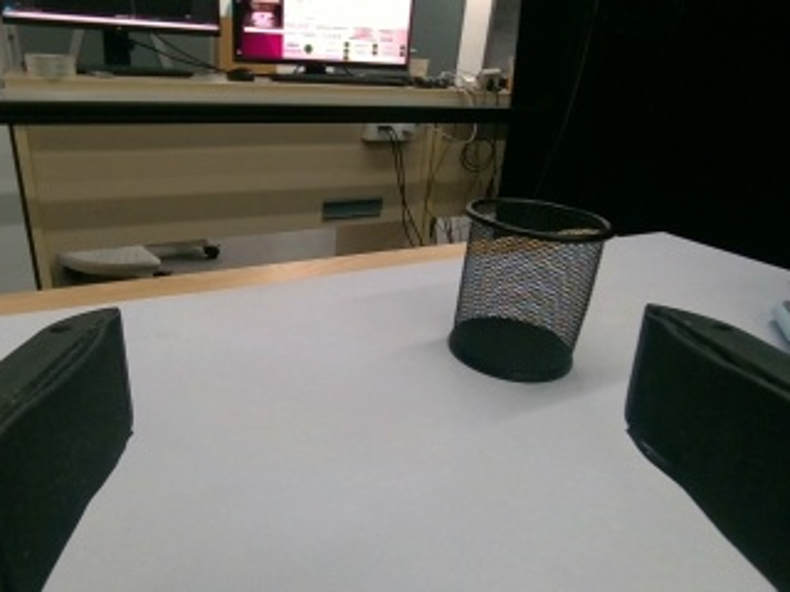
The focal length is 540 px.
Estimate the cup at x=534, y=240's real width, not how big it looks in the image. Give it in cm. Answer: The cup at x=534, y=240 has a width of 7.8 cm.
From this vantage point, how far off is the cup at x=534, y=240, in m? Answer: The estimated depth of the cup at x=534, y=240 from the camera is 0.304 m.
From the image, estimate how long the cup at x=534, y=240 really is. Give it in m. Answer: At full length, the cup at x=534, y=240 measures close to 0.124 m.
